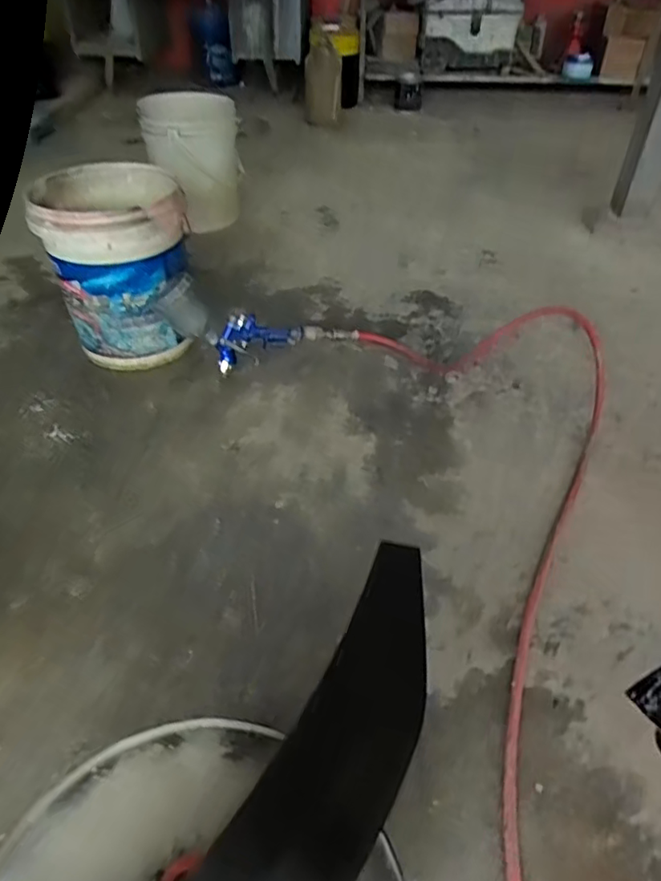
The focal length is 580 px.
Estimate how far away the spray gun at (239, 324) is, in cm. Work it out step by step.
Edges: (168, 284), (294, 344)
Actual size ≈ 30.5 cm
Size in the image = √((294 − 168)² + (344 − 284)²) = 140 px
Distance = focal length × actual size / size in the image = 580 × 30.5 / 140 = 126.4 cm
